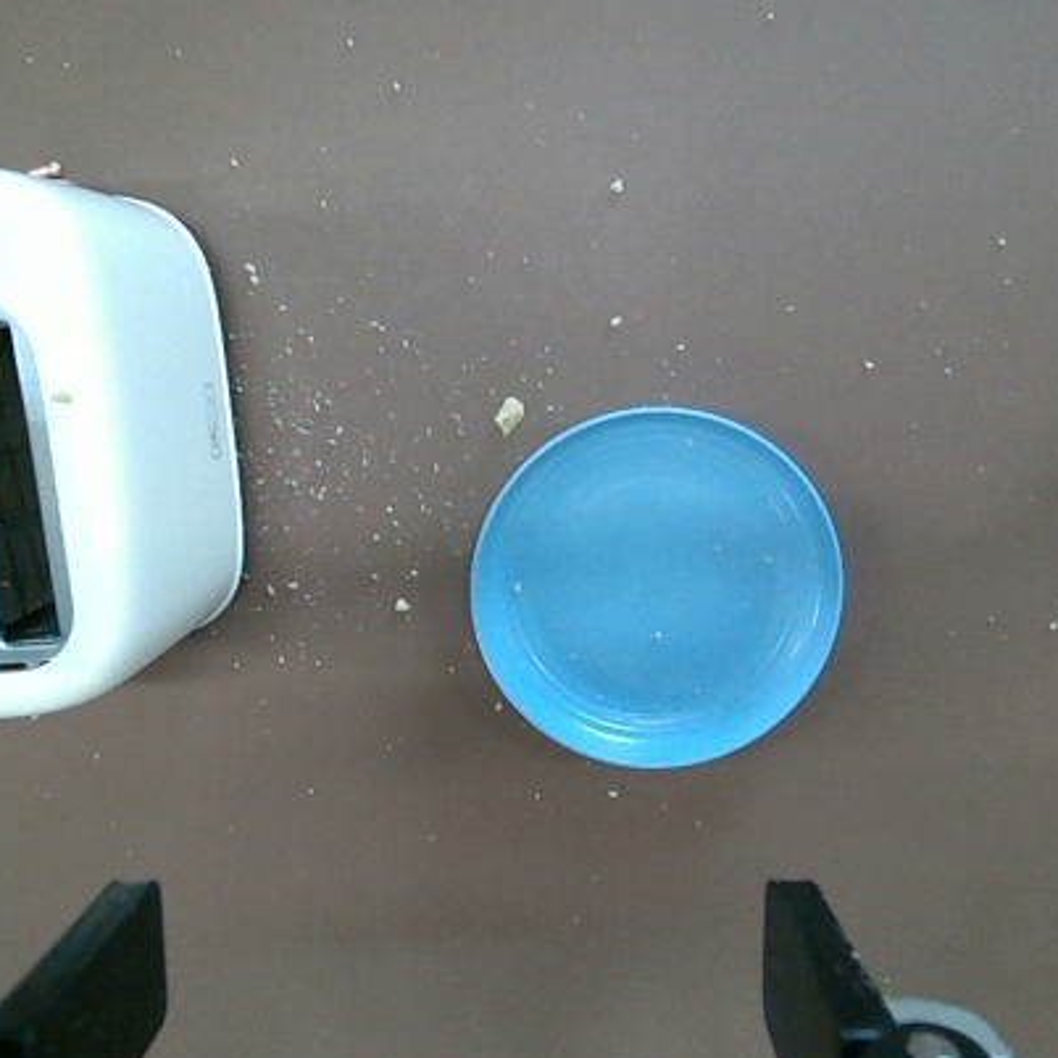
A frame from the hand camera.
- Using the wrist camera's axes, express the position of the blue plate @ (656, 569) relative to the toaster @ (46, 309) as left/right, up/down and forward/back distances.
- Right 25.3 cm, down 10.8 cm, forward 17.1 cm
- Is the width of the blue plate @ (656, 569) greater than 40 cm?
- No
